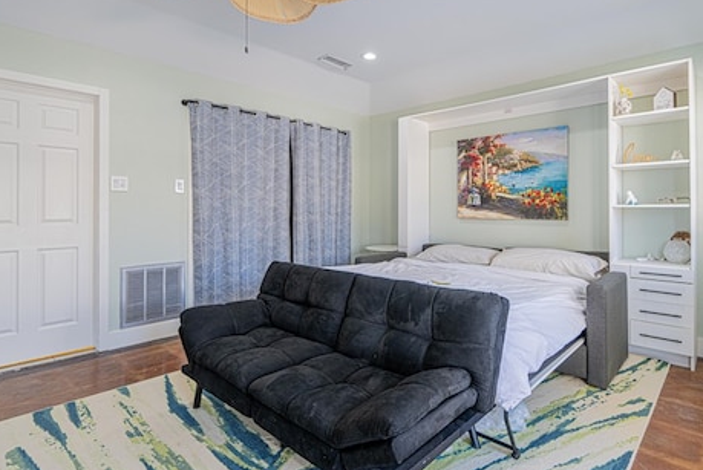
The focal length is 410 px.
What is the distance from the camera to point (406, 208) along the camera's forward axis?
456 cm

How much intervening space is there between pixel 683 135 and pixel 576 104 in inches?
34.5

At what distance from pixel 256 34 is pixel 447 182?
2501 mm

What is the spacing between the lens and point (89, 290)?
349 cm

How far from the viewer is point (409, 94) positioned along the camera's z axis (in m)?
4.74

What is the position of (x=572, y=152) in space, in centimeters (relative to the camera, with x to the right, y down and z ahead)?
(206, -77, 358)

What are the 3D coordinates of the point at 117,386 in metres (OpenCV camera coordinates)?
(-1.50, 0.97, 2.86)

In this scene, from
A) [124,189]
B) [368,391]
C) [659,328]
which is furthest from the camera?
[124,189]

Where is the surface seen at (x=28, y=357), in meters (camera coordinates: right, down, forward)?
(-2.35, 0.88, 3.28)

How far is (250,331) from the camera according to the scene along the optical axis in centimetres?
254

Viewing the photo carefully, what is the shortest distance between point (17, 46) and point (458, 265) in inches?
147

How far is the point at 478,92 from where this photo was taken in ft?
13.8

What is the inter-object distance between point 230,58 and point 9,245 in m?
2.29

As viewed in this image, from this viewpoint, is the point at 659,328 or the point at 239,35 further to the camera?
the point at 239,35

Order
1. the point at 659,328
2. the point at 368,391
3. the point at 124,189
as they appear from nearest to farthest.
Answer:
the point at 368,391, the point at 659,328, the point at 124,189

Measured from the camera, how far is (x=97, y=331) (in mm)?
3503

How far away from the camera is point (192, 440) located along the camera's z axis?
219 cm

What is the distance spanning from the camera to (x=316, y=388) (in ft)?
5.74

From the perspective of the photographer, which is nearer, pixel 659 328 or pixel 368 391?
pixel 368 391

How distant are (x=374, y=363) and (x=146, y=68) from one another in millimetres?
3162

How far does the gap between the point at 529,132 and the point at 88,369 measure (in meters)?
4.19

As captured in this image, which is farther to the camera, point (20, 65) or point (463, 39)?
point (463, 39)

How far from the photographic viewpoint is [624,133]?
3237 millimetres
